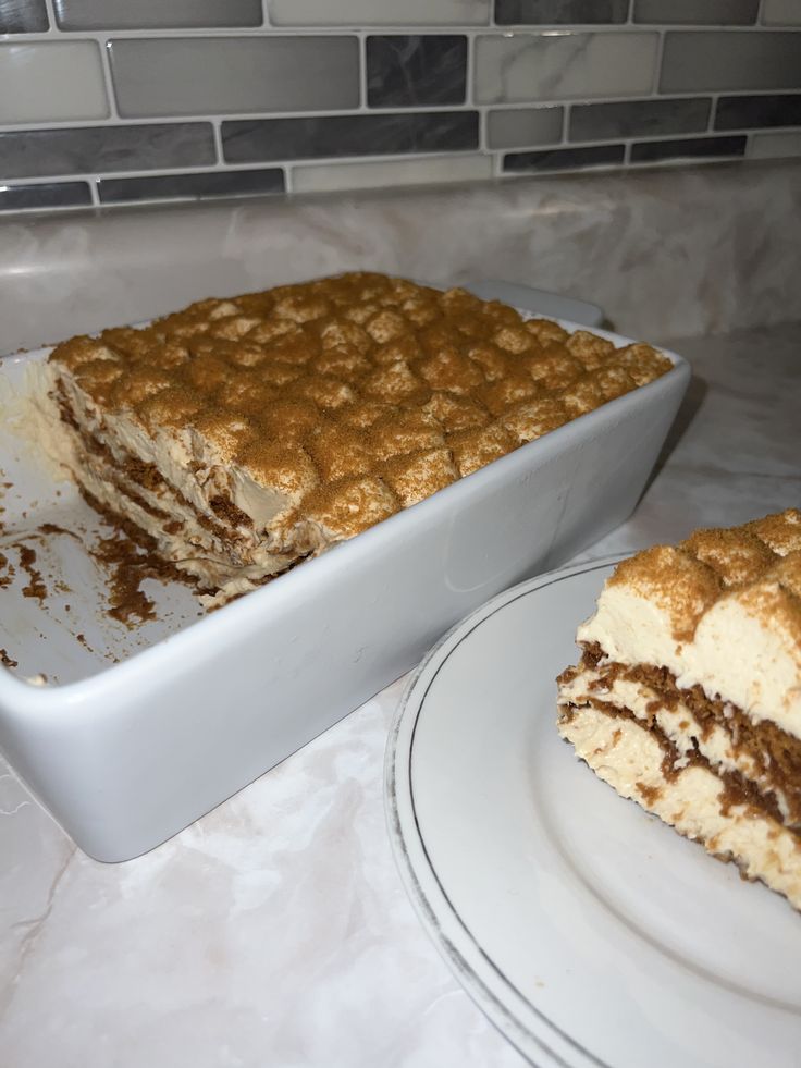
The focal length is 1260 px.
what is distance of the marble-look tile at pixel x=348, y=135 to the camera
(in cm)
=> 65.8
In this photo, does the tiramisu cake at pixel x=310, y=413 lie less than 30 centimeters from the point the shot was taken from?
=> no
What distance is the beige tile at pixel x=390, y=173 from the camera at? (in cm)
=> 68.5
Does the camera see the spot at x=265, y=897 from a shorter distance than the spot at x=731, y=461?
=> yes
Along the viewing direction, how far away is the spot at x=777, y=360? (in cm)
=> 74.9
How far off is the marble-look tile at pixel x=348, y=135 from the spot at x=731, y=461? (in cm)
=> 26.0
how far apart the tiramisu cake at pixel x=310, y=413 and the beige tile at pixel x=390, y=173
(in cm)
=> 23.7
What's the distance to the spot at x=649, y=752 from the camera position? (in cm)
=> 43.6
